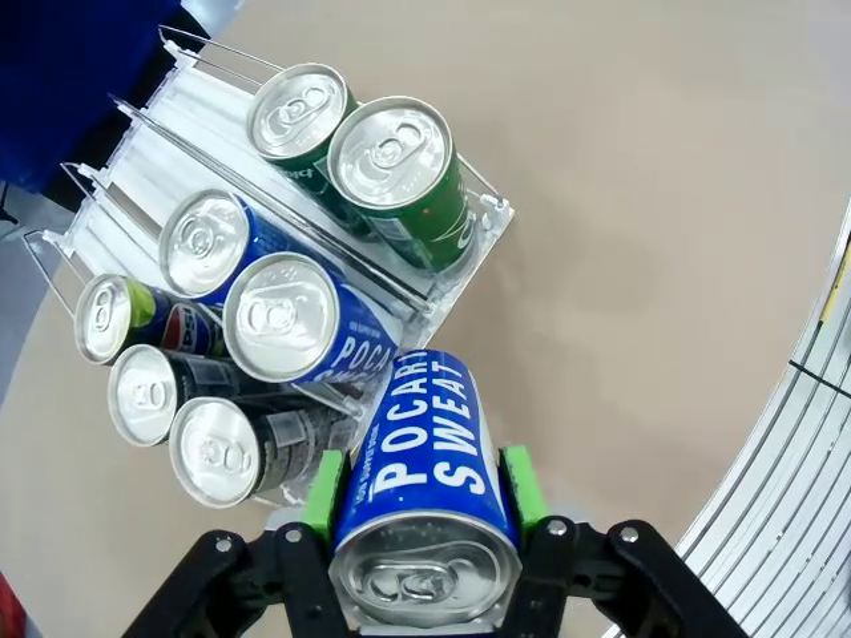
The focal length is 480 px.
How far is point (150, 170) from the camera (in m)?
0.381
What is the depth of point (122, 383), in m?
0.217
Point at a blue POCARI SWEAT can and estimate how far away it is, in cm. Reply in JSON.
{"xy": [299, 324], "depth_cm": 18.3}
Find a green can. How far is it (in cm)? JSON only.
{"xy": [299, 106], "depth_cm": 19.8}
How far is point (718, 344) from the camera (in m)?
0.281
